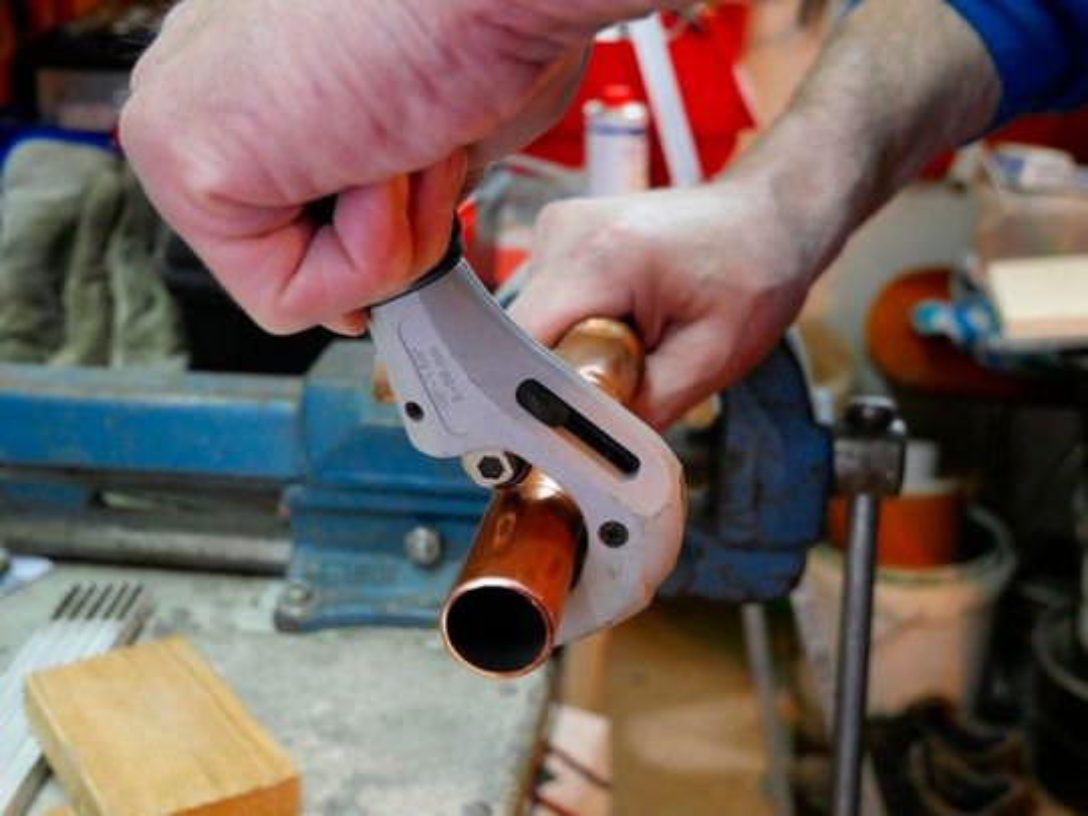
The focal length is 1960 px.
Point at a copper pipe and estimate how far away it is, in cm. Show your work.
Pixel: (532, 536)
Edges: (480, 669), (617, 323)
Size in the image = √((617 − 480)² + (669 − 323)²) = 372 px
True size ≈ 10.2 cm
Depth = focal length × true size / size in the image = 1960 × 10.2 / 372 = 53.7 cm
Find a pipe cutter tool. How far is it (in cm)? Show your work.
Pixel: (532, 426)
Edges: (403, 293), (665, 575)
Size in the image = √((665 − 403)² + (575 − 293)²) = 385 px
True size ≈ 10.8 cm
Depth = focal length × true size / size in the image = 1960 × 10.8 / 385 = 55.0 cm
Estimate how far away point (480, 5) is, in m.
0.439
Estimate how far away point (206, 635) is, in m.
0.815
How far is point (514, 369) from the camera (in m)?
0.546
